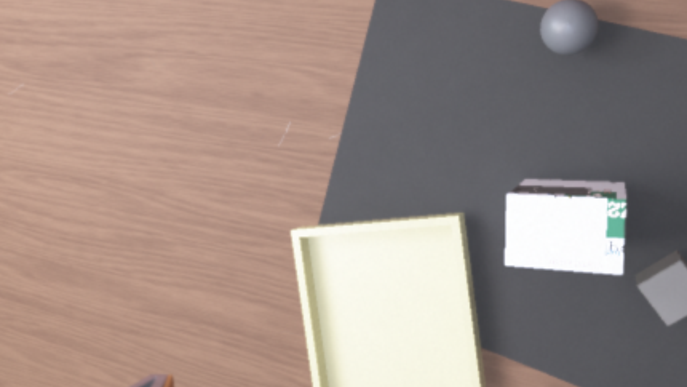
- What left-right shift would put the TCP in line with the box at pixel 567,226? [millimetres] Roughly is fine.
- Around 114 mm right.
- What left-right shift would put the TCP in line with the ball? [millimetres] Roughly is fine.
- Around 129 mm right.
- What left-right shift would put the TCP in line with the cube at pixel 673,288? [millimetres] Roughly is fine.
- Around 198 mm right.
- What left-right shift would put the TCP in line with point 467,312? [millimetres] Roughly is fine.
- Around 72 mm right.
